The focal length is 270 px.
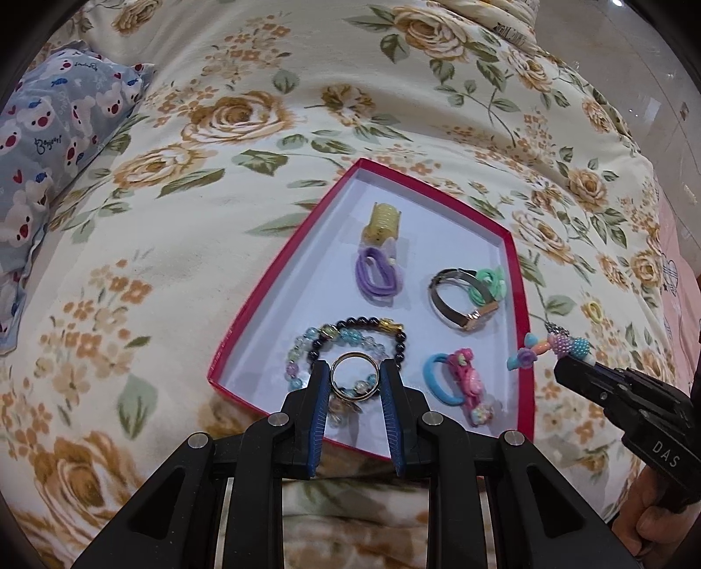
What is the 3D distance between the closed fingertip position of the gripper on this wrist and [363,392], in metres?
0.040

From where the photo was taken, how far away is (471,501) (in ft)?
0.152

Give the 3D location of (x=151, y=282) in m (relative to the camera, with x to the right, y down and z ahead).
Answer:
(-0.182, -0.016, 0.191)

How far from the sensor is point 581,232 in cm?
45.4

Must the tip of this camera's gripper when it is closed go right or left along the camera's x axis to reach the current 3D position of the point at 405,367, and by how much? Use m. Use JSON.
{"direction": "right", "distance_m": 0.036}

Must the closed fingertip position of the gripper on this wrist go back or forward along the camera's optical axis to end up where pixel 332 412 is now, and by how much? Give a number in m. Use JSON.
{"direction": "forward", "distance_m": 0.023}

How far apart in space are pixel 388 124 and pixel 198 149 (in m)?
0.336

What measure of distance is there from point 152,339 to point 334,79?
46.8cm

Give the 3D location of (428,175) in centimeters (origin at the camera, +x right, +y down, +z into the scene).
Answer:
(11.3, -19.4, 37.8)

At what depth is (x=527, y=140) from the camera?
454 millimetres

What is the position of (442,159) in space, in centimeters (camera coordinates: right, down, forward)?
(15.4, -24.9, 41.3)

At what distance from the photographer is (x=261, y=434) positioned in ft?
0.237

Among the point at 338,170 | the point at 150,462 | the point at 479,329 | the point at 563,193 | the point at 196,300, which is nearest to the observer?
the point at 150,462

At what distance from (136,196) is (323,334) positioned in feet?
1.024

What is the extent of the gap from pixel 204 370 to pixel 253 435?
115 mm

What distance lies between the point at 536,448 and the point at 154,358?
8.99 inches

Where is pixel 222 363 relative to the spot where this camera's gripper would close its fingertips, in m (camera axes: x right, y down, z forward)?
(-0.074, 0.001, 0.006)

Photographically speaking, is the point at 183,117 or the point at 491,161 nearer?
the point at 183,117

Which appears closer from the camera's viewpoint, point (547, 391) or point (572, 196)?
point (547, 391)

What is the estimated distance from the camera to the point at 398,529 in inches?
4.67

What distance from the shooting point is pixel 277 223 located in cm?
24.0

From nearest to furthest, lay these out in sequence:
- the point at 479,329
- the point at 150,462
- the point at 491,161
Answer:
the point at 150,462, the point at 479,329, the point at 491,161

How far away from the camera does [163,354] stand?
0.533ft

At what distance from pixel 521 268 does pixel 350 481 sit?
0.323m

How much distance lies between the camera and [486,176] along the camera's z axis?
0.428m

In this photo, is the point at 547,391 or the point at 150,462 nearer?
the point at 150,462

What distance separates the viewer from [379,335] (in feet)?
0.638
